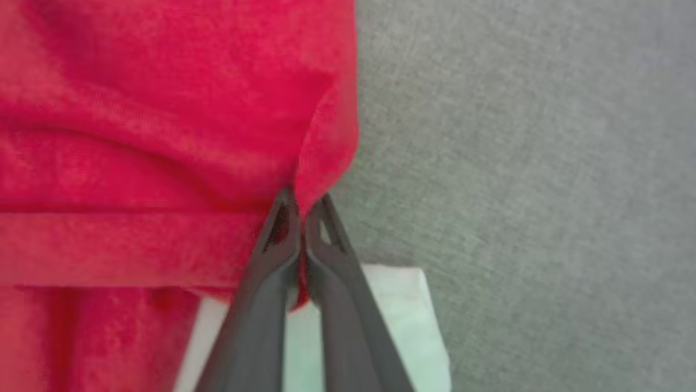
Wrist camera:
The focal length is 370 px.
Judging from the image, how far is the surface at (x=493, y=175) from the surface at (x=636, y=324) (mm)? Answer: Approximately 75 millimetres
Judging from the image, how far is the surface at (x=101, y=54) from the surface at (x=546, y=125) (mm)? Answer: Approximately 138 millimetres
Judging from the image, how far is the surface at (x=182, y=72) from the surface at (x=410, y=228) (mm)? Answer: Approximately 82 millimetres
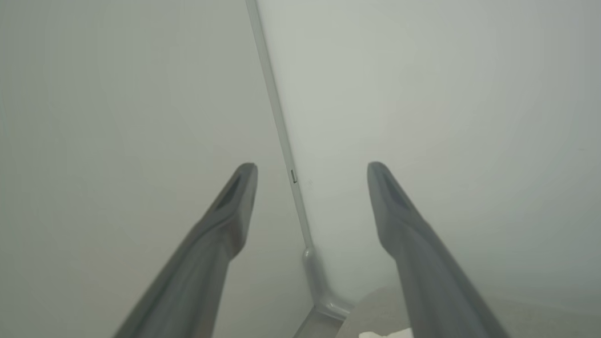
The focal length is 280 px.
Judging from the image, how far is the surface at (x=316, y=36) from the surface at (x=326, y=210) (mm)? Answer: Approximately 422 millimetres
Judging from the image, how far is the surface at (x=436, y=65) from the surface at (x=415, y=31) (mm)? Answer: Approximately 68 millimetres
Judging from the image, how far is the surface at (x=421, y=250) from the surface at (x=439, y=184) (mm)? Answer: Approximately 526 millimetres
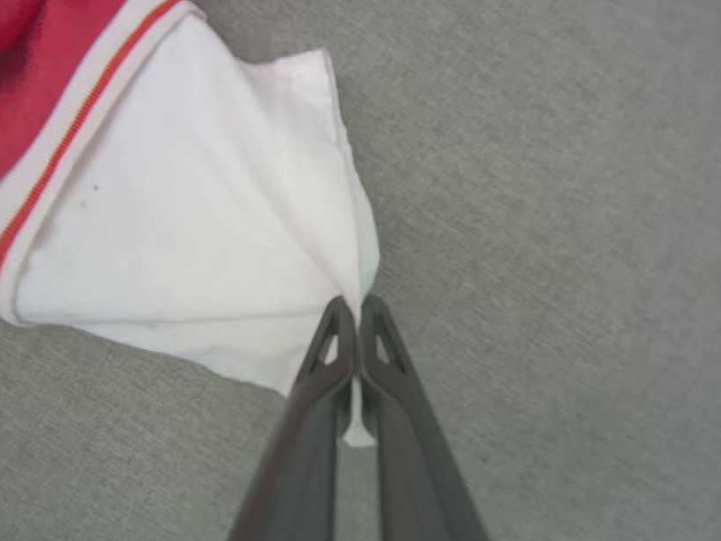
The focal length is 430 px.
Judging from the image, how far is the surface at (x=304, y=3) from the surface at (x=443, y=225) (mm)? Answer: Approximately 97 millimetres
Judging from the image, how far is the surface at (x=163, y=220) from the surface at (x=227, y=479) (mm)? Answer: Approximately 92 millimetres
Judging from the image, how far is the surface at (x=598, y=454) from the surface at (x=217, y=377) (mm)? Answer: Approximately 146 millimetres
